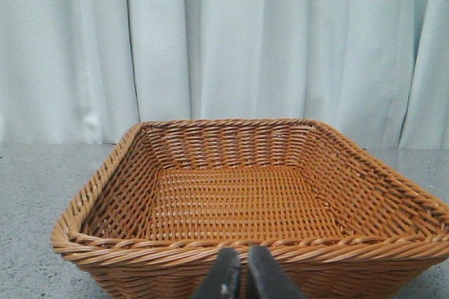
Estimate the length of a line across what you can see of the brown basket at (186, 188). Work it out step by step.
Actual span: about 24.7 cm
Edge pixels: (52, 232), (435, 198)
Span in the image = sqrt((435 - 52)^2 + (232 - 198)^2) = 385 px
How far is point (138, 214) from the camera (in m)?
0.351
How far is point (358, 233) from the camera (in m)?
0.337
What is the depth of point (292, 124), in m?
0.530
